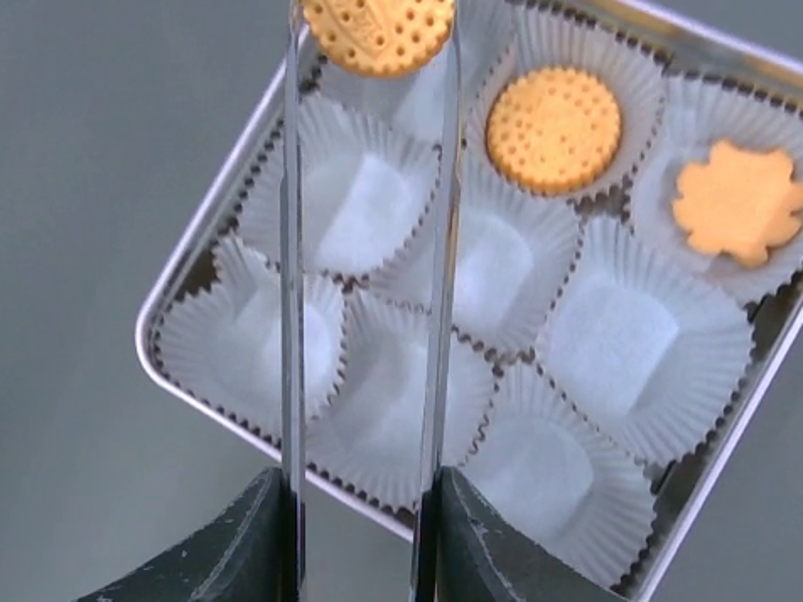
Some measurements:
<question>Which direction, left or right, do you sweep the dotted cookie seen at (554, 122) to get it farther from the gripper, as the camera sees it?</question>
<answer>Right</answer>
<question>Which side of the orange cookie seen at (738, 203), right or left in the camera view, faces away from the dotted cookie seen at (554, 122)?</question>
<answer>Right</answer>
